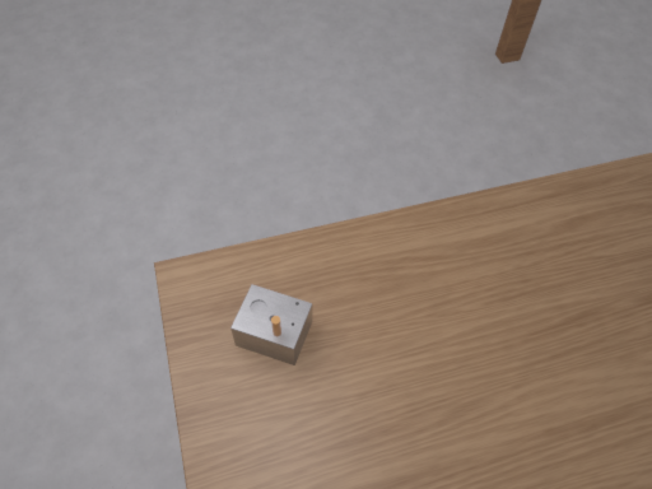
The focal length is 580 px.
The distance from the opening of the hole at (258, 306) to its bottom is 0.005 m.
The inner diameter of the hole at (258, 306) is 0.025 m.
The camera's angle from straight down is 34°.
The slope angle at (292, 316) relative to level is 0°.
